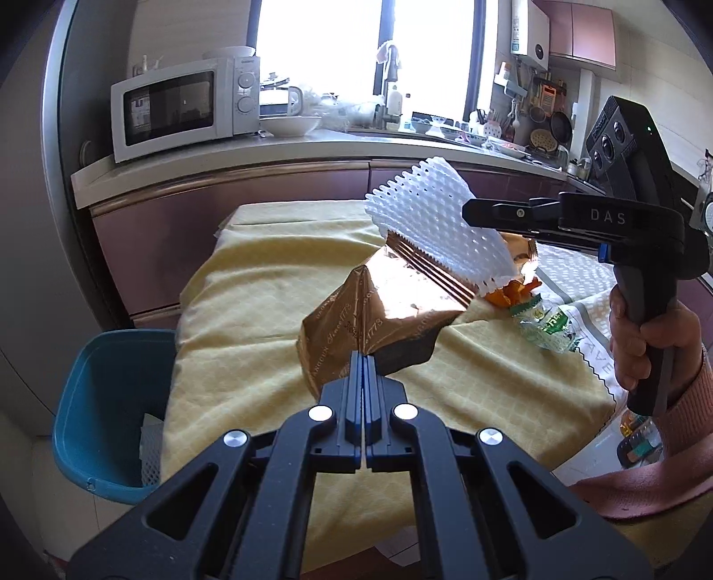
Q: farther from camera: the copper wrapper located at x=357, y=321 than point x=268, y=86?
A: No
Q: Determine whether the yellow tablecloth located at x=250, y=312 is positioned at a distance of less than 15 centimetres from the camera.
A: No
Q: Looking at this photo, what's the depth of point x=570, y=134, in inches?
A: Its depth is about 54.3 inches.
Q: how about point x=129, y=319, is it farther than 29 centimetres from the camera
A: Yes
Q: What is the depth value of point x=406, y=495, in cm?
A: Maybe 12.0 centimetres.
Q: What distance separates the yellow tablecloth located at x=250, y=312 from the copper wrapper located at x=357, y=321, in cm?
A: Looks like 13.0 centimetres.
